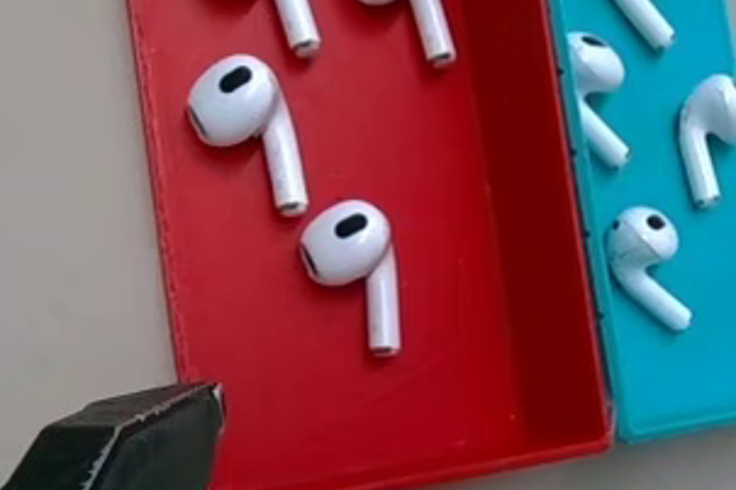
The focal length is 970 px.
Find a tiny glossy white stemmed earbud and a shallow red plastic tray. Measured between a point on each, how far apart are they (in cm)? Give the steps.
Tiny glossy white stemmed earbud: pixel (237, 103), depth ≈ 17.7 cm
Shallow red plastic tray: pixel (493, 388), depth ≈ 20.3 cm
Offset across the image ≈ 7.2 cm
Depth offset = 20.3 − 17.7 = 2.6 cm
Distance = √(offset across the image² + depth offset²) = √(7.2² + 2.6²) = 7.7 cm
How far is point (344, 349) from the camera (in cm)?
19.1
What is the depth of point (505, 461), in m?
0.170
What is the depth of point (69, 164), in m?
0.176
